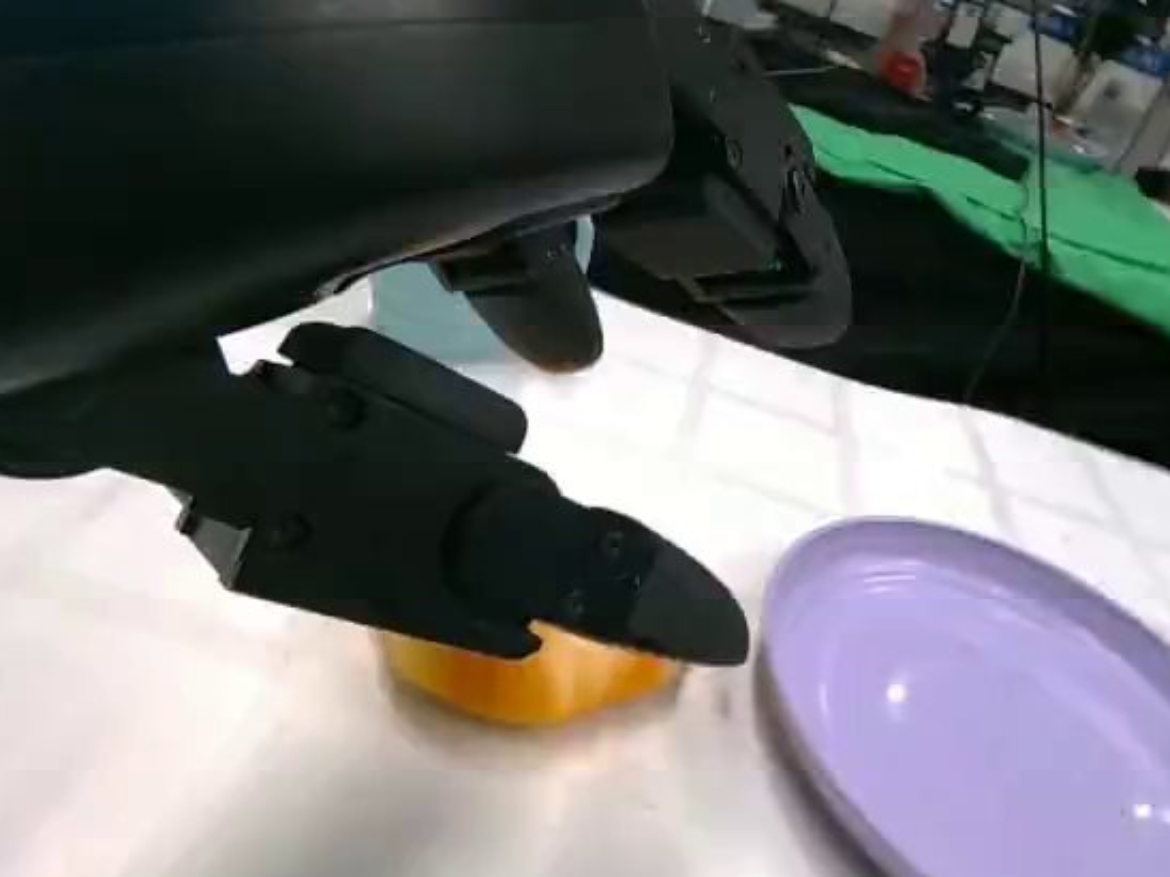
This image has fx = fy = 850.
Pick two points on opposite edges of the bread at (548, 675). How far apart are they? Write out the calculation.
Actual span ≈ 9.3 cm
Opposite edges: (398, 684), (684, 668)
Span in the image = √((684 − 398)² + (684 − 668)²) = 286 px
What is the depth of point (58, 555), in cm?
24.5
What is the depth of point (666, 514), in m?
0.363
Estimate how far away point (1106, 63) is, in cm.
628.8
